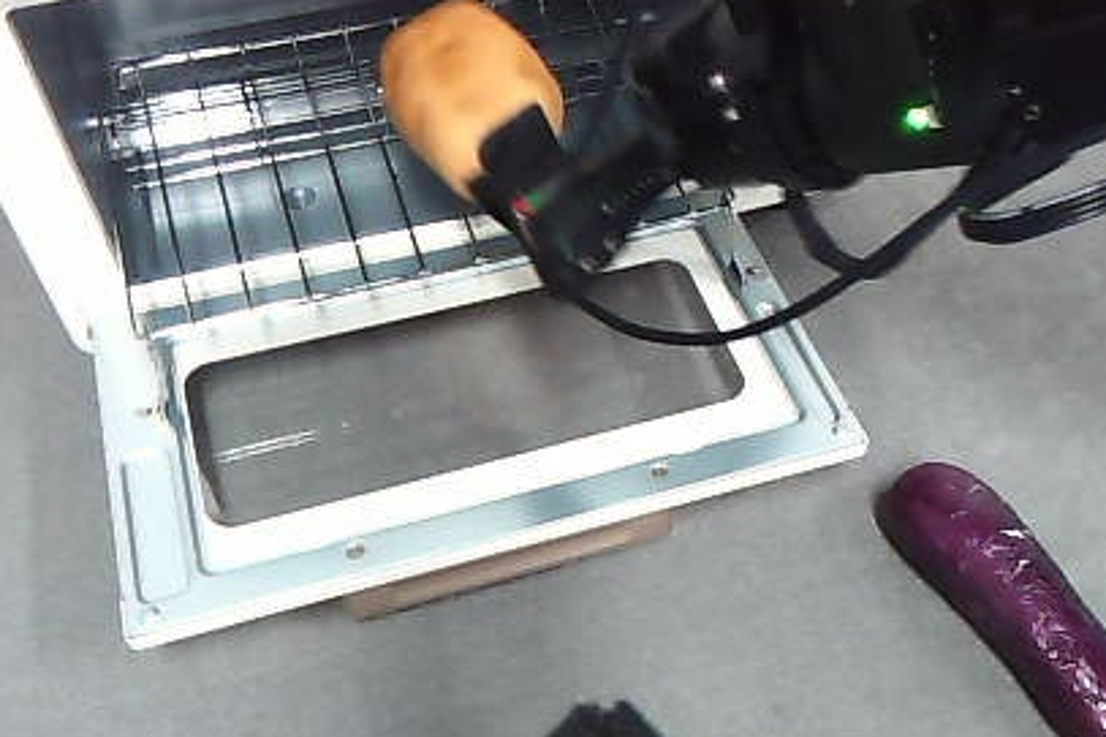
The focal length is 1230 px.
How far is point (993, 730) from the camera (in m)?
0.470
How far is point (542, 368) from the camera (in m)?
0.566
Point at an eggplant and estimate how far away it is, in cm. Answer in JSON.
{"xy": [947, 520], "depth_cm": 48.1}
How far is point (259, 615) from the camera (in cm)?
45.1
